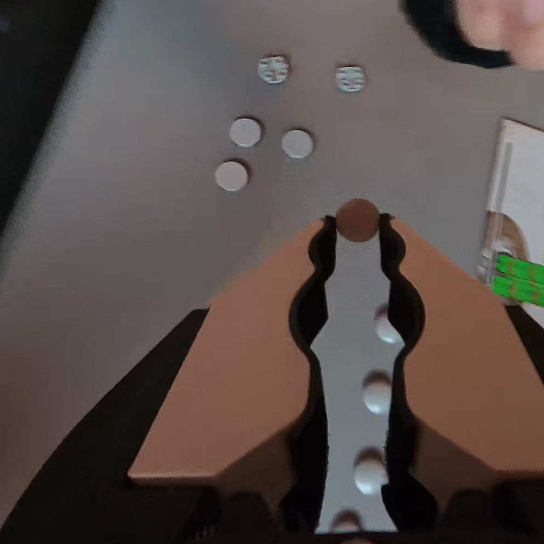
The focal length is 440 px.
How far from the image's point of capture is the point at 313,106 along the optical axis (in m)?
0.255

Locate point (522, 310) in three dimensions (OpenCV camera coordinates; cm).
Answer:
(5.4, 0.8, 8.5)

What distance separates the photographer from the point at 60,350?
233mm

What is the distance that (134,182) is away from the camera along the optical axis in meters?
0.247

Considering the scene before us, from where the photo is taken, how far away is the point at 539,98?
0.257 m

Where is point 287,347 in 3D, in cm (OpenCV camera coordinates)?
(0.4, 1.4, 8.7)

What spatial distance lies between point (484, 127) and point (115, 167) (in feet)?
0.702

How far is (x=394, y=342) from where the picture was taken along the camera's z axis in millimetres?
233

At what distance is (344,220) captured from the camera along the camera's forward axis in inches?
5.94

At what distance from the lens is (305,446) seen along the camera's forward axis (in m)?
0.073

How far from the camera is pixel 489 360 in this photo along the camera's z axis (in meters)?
0.076

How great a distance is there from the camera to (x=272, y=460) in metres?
0.070

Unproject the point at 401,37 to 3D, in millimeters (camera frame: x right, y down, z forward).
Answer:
(83, -148, 263)
